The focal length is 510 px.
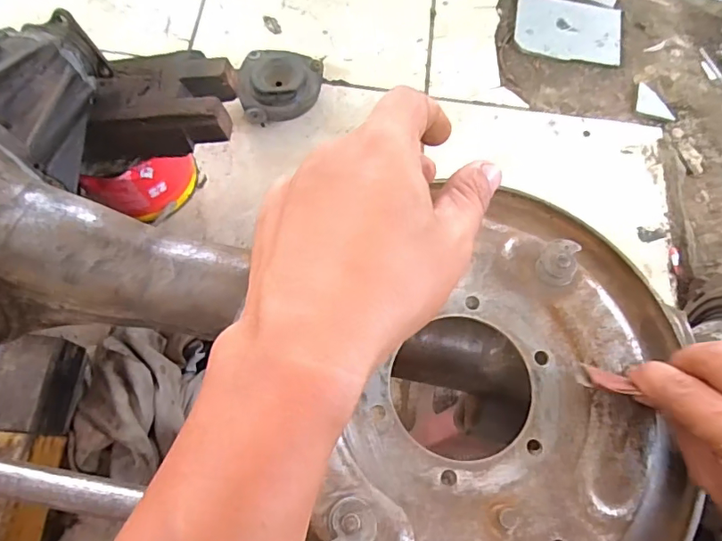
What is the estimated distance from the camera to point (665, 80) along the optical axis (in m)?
0.891

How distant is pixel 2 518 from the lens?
1.500ft

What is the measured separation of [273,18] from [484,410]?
2.513ft

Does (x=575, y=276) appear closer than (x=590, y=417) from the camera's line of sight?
No

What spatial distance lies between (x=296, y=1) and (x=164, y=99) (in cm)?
44.2

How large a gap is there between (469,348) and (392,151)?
8.86 inches

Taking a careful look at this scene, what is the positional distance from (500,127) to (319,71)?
0.306 meters

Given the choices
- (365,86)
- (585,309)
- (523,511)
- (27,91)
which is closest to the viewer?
(523,511)

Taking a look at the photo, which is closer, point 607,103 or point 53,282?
point 53,282

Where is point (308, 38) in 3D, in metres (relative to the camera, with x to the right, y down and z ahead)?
(-0.089, -0.397, 0.872)

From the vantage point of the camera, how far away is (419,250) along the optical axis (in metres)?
0.179

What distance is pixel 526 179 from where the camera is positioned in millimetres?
816

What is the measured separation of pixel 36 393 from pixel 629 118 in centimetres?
93.3

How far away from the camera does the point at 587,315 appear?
1.134 feet

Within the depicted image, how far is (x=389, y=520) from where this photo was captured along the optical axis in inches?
11.72

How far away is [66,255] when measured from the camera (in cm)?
35.7

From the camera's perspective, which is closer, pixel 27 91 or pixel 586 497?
pixel 586 497

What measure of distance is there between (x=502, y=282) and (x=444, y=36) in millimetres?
680

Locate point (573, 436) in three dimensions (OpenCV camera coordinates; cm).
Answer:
(13.4, 10.4, 31.9)

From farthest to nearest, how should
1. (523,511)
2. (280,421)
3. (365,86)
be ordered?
1. (365,86)
2. (523,511)
3. (280,421)

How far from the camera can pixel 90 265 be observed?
1.193ft

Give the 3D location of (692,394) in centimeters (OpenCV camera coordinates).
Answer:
(17.0, 6.4, 26.2)

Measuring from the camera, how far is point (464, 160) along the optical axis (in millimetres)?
791
